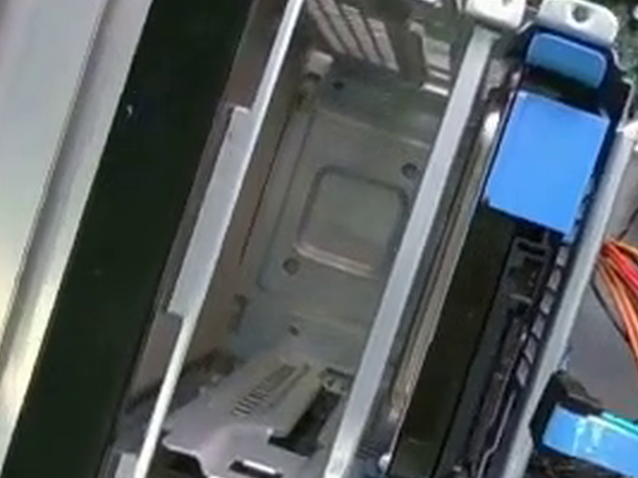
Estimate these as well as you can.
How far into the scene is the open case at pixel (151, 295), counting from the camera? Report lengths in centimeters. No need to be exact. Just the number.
20
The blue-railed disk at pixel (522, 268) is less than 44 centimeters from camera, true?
Yep
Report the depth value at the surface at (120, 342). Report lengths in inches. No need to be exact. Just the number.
8
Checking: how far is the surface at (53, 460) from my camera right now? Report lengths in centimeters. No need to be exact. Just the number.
20
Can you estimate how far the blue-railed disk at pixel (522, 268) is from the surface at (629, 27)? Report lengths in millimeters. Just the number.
165
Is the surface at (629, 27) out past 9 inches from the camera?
Yep
